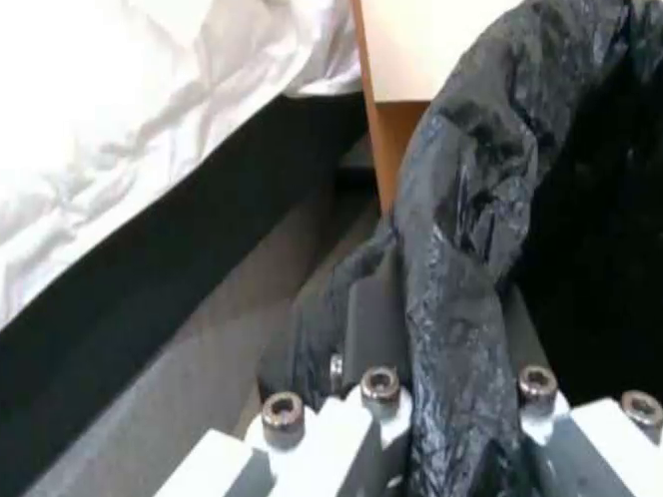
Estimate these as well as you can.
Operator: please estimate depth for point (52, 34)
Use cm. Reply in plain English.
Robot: From the viewpoint of this photo, point (52, 34) is 35.7 cm away.
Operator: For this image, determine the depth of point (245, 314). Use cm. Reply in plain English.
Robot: Point (245, 314) appears at a camera distance of 69.5 cm.
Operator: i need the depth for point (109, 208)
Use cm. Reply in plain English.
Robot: The range from the camera to point (109, 208) is 41.4 cm.
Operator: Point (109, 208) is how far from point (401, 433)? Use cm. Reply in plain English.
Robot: The straight-line distance between point (401, 433) and point (109, 208) is 37.8 cm.
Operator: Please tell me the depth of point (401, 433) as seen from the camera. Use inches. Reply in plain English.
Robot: In camera coordinates, point (401, 433) has a depth of 3.7 in.
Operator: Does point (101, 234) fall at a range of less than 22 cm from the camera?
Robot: nope
